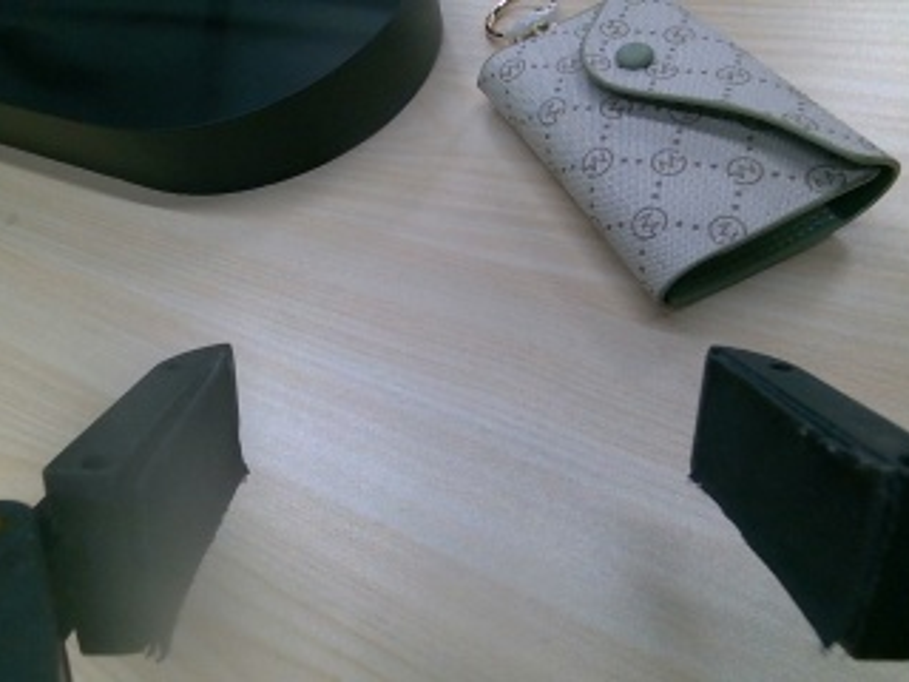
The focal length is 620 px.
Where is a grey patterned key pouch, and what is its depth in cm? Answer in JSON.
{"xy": [714, 171], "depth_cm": 15.3}
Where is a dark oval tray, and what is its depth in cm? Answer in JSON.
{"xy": [188, 95], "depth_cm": 25.0}
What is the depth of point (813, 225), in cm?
15.8
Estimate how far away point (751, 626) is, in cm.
12.0
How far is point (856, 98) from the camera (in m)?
0.184
